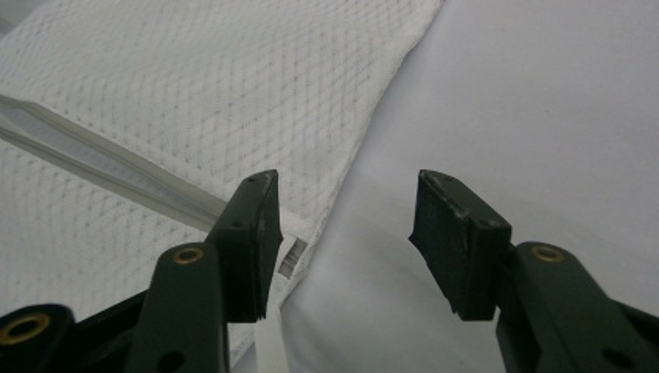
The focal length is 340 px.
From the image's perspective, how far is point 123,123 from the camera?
18.1 centimetres

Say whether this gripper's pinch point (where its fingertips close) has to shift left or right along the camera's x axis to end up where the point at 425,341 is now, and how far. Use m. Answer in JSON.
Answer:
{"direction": "right", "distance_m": 0.025}

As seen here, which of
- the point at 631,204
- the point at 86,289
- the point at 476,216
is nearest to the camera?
the point at 476,216

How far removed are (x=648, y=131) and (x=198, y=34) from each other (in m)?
0.23

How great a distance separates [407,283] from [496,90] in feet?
0.33

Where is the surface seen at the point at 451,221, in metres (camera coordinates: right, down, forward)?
(0.029, 0.008, 0.080)

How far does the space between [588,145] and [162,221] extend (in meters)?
0.19

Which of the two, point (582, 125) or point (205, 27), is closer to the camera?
point (582, 125)

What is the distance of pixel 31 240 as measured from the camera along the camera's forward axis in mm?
165

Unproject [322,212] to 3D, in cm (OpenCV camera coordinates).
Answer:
(-0.3, 1.1, 14.7)

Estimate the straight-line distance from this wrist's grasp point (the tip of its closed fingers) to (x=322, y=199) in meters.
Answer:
0.04

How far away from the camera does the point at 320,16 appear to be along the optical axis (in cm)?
19.4

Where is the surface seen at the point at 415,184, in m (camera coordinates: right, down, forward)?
(0.038, -0.001, 0.146)

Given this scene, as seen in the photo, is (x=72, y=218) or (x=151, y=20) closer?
(x=72, y=218)

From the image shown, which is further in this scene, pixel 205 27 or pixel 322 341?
pixel 205 27

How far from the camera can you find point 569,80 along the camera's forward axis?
0.15 m

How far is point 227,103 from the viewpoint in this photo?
17.5 centimetres

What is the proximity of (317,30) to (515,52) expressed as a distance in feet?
0.34

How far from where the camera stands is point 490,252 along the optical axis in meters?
0.07

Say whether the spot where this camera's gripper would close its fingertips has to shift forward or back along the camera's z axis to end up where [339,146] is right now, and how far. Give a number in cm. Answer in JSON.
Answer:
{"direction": "forward", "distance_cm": 4.5}

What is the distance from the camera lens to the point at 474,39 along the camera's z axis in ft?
0.57

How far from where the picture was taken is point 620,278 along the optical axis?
116mm

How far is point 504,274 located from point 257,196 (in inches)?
2.31

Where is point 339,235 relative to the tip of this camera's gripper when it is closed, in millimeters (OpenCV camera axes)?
(-4, 14, 30)

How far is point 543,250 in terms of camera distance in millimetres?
70

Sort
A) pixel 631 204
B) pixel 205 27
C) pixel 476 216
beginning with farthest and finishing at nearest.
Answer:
pixel 205 27
pixel 631 204
pixel 476 216

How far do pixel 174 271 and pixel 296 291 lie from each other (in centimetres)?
7.8
